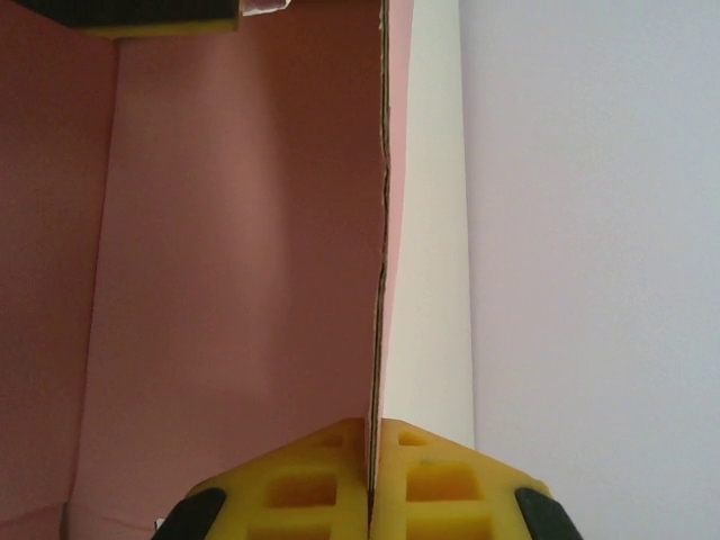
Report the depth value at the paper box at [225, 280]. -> About 13.5 centimetres.
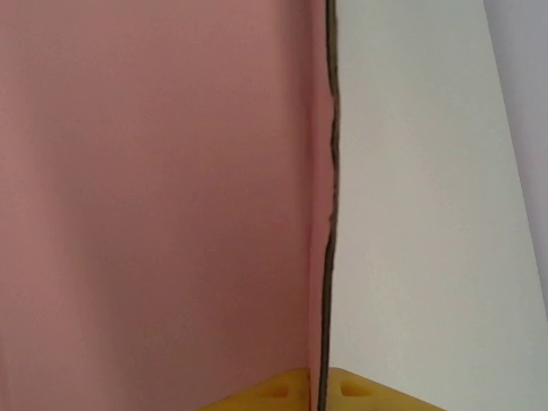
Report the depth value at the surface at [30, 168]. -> About 15.7 centimetres.
